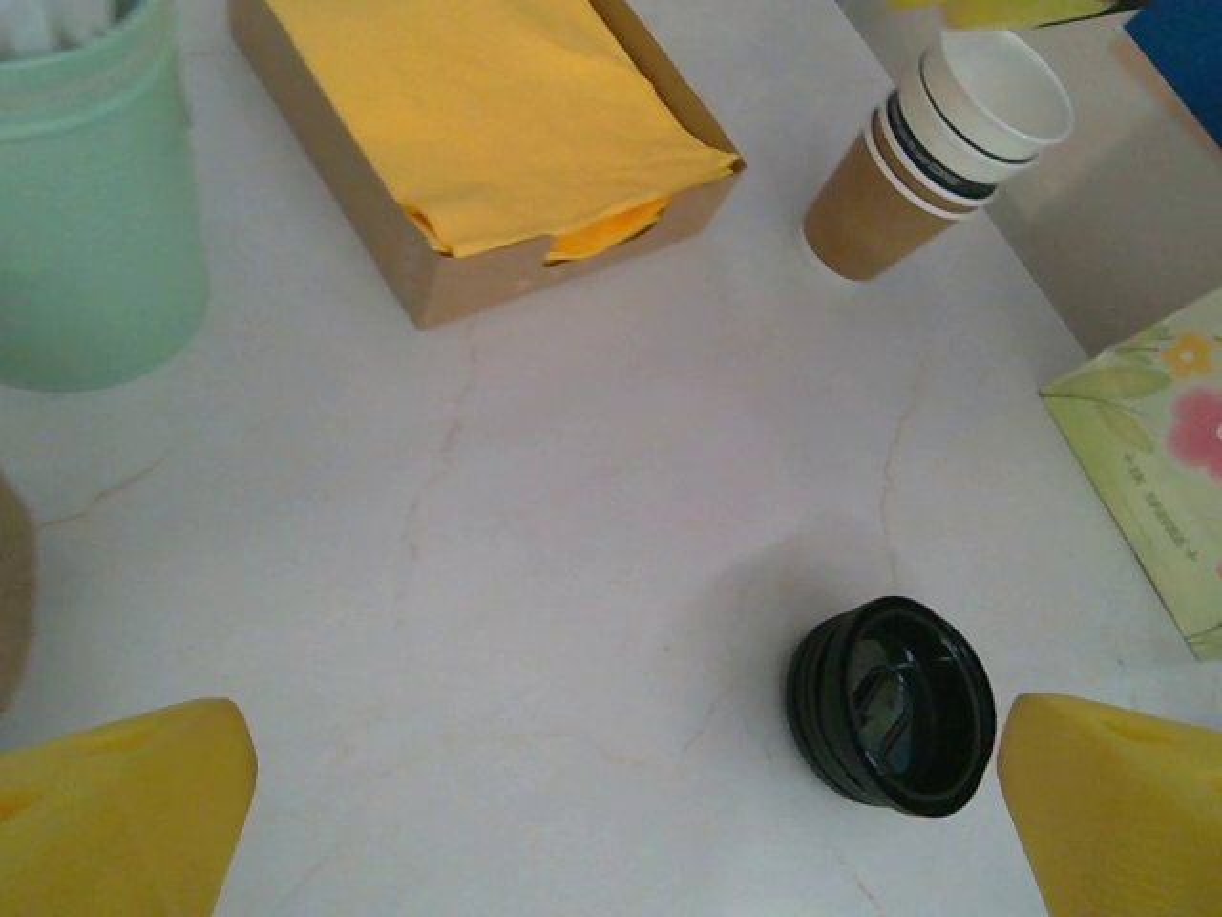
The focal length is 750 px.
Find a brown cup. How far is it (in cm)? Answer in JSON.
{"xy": [871, 218], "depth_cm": 45.3}
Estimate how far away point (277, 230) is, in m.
0.365
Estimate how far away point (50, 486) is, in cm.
28.3
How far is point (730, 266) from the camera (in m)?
0.477
